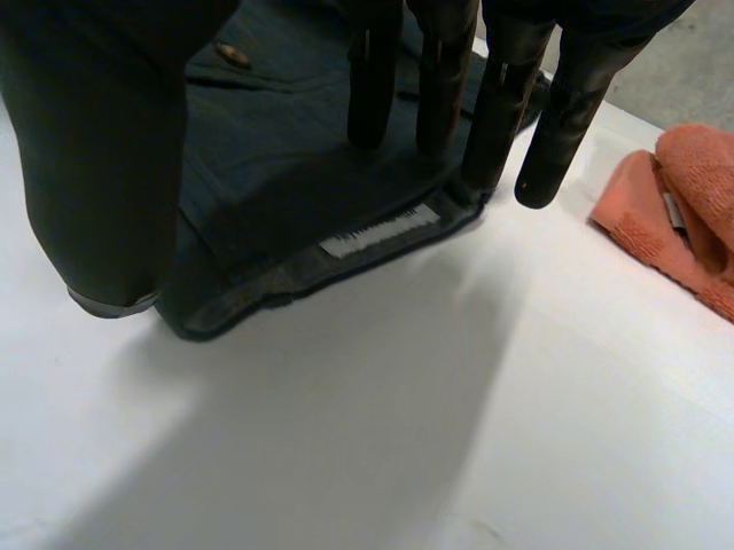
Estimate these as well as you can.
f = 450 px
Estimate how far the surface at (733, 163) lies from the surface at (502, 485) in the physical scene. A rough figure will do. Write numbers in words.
Twenty-seven centimetres.

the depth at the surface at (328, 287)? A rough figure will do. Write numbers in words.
Sixteen centimetres.

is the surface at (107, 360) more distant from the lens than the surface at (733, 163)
No.

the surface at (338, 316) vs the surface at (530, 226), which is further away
The surface at (530, 226).

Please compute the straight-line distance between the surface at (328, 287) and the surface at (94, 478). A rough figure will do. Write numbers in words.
Nine centimetres.

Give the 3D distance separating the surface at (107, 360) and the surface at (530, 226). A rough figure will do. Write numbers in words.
Twenty-one centimetres.

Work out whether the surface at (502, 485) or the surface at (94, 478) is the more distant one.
The surface at (502, 485).

